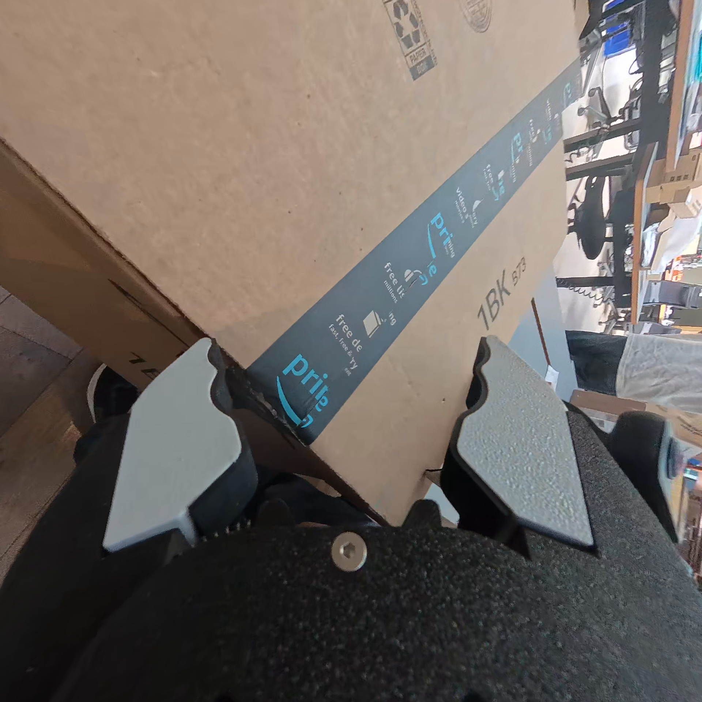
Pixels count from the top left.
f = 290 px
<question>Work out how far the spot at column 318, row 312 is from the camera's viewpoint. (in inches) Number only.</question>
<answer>7.2</answer>
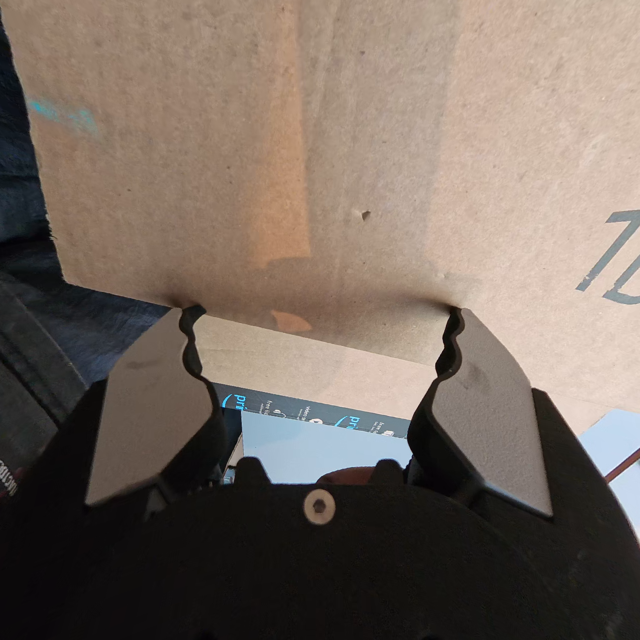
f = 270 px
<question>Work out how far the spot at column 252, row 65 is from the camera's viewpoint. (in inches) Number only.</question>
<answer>3.4</answer>
